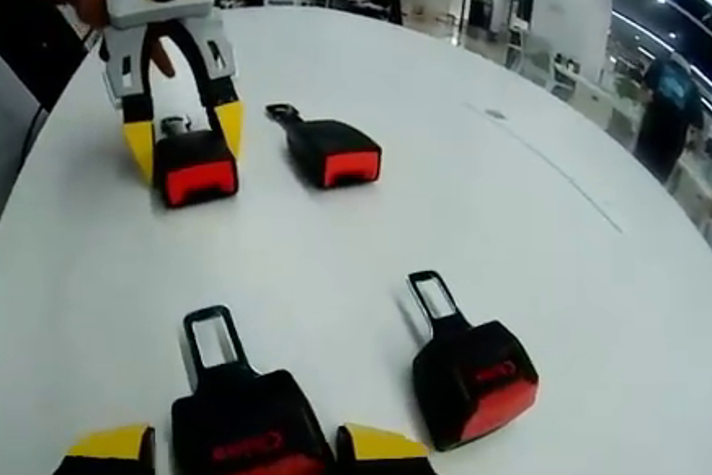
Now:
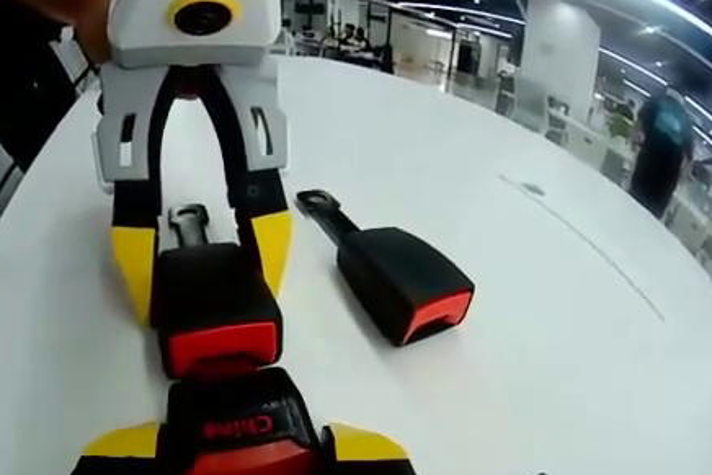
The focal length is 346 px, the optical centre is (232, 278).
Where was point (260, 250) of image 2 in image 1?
[222, 127]
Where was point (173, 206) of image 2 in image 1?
[165, 117]
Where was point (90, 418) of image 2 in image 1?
[105, 239]
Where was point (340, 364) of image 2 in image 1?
[279, 202]
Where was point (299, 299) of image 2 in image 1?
[257, 169]
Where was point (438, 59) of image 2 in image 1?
[449, 12]
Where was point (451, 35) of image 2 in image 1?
out of view
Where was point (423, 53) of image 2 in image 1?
[434, 5]
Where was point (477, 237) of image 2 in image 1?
[422, 139]
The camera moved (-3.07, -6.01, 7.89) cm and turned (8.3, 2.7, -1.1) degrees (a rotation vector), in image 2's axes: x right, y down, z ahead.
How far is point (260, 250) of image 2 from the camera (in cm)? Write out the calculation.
In image 1: (222, 127)
Lens distortion: too large to triangulate
Estimated depth ≈ 17.2 cm
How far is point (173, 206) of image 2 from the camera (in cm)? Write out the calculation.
In image 1: (165, 117)
Lens distortion: too large to triangulate
Estimated depth ≈ 27.5 cm
